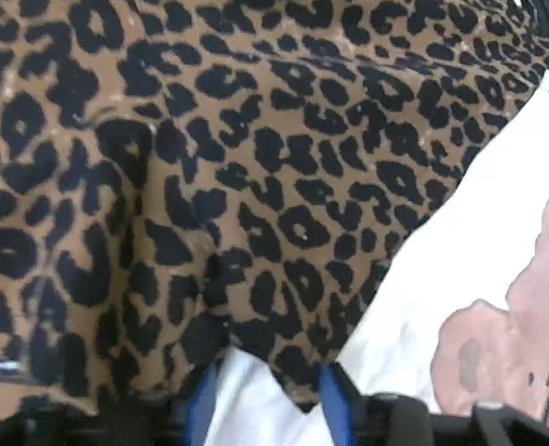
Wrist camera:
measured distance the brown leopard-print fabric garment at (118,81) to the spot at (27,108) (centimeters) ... 4.0
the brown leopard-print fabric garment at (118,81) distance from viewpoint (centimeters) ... 18.9
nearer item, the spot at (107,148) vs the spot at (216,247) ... spot at (107,148)
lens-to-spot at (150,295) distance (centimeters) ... 17.9
